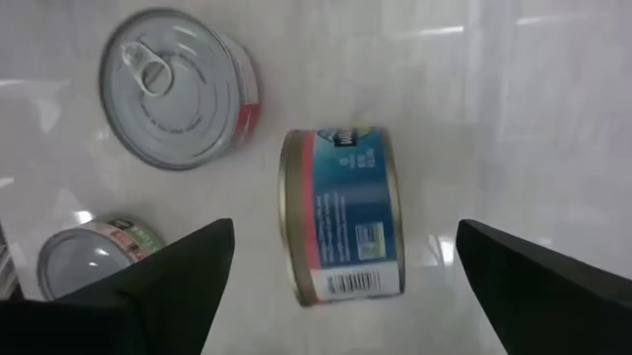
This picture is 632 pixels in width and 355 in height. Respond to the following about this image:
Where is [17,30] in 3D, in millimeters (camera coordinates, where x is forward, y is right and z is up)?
(224, -209, 103)

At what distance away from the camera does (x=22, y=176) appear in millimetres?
253

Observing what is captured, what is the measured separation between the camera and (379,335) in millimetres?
217

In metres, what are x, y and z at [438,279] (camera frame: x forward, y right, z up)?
(0.199, 0.076, -0.063)

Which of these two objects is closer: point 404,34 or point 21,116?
point 404,34

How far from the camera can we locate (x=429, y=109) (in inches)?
7.01

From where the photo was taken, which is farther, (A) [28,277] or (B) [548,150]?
(A) [28,277]

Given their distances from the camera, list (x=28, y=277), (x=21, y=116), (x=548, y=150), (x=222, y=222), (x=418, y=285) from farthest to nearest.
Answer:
(x=28, y=277), (x=21, y=116), (x=418, y=285), (x=548, y=150), (x=222, y=222)

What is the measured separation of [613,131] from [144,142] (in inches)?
9.94

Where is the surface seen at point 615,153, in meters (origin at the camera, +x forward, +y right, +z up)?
(0.163, 0.154, 0.012)

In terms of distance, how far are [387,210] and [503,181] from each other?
3.94 inches

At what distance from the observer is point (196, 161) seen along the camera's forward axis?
0.18m

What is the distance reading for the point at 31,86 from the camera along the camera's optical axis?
0.761 ft

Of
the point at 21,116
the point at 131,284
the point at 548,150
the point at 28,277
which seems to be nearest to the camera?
the point at 131,284

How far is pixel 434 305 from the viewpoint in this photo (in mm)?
203

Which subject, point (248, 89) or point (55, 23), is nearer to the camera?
point (248, 89)

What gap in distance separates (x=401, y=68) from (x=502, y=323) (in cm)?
13.6

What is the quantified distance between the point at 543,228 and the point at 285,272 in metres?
0.16

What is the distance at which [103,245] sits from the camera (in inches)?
8.32

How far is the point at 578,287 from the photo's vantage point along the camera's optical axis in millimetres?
64

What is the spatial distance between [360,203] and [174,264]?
0.221ft

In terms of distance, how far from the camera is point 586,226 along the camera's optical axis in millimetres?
174

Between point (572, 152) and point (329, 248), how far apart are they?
144 mm
